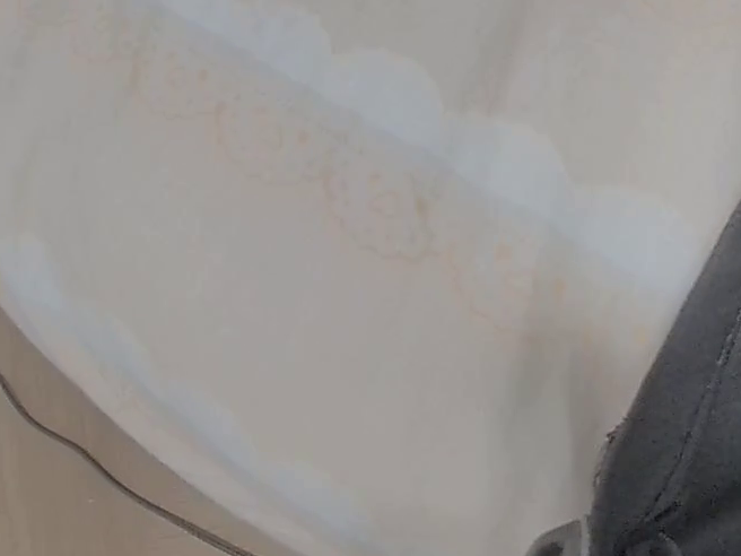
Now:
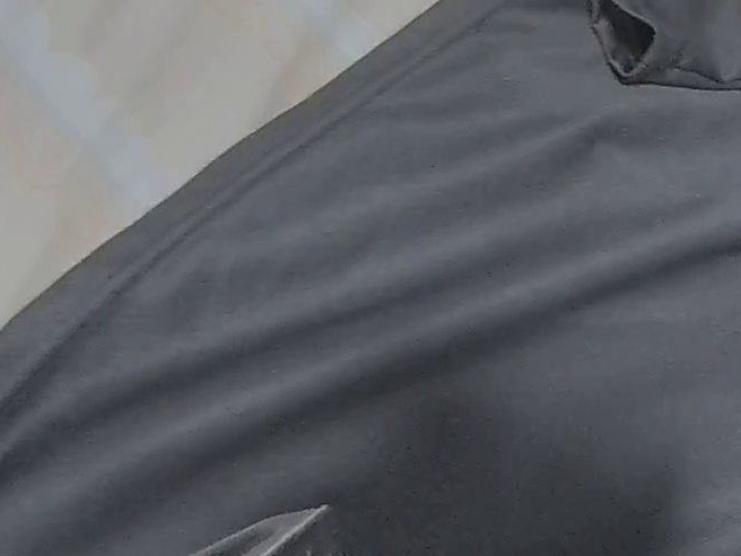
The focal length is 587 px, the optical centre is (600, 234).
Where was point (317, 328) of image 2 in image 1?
out of view
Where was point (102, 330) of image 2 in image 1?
out of view
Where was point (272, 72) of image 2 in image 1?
out of view
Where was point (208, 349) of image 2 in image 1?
out of view
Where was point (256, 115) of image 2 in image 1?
out of view
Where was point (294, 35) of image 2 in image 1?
out of view
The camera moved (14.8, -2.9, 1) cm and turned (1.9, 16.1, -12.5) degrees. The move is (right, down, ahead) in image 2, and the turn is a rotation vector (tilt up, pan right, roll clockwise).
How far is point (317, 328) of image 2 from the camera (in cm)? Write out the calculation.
Same point in image 1: out of view, so can't triangulate
Estimated depth ≈ 14.3 cm
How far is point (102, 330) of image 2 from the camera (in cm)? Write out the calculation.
Same point in image 1: out of view, so can't triangulate
Estimated depth ≈ 11.8 cm
